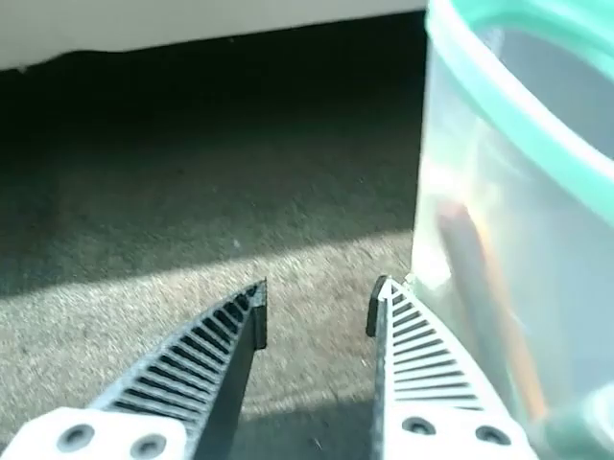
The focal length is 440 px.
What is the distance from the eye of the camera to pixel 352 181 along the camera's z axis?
0.975 feet

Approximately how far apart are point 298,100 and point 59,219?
0.602 ft

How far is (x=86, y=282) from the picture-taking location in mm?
279

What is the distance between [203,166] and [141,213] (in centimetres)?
5.2

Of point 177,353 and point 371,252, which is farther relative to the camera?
point 371,252

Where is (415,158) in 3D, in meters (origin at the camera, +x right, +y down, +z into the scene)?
(0.082, -0.045, 0.302)

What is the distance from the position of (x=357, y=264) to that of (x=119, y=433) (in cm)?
21.4

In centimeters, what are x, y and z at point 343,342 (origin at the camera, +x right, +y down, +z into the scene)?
(2.8, 7.1, 26.1)

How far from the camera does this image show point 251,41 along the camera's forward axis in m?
0.33

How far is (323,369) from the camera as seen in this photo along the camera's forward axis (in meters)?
0.26

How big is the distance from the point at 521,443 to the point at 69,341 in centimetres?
26.3

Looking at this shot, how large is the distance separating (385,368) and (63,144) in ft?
0.97

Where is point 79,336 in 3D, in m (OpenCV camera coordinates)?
(-0.132, 0.069, 0.266)

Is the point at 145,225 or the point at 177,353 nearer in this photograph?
the point at 177,353

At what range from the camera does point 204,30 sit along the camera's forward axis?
1.099 feet

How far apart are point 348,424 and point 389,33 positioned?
27.5cm

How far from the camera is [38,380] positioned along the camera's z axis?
0.26 m

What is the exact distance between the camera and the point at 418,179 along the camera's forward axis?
0.979ft

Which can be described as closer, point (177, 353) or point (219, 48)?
point (177, 353)

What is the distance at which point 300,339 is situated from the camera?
26.2cm

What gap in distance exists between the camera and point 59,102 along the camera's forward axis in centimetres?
31.8
